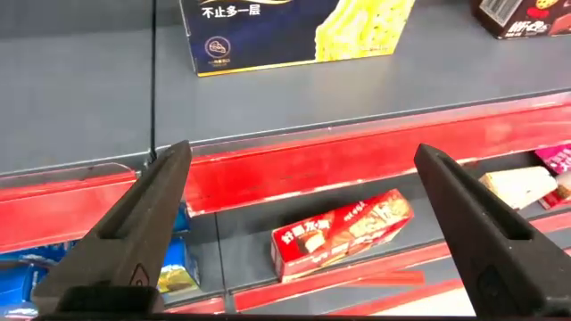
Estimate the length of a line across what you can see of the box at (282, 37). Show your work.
Actual size: about 16.4 cm
Edge pixels: (188, 37), (398, 37)
Size in pixels = 398 - 188 = 210 px
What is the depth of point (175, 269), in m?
0.425
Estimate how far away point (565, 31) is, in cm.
27.9
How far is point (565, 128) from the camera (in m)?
0.253
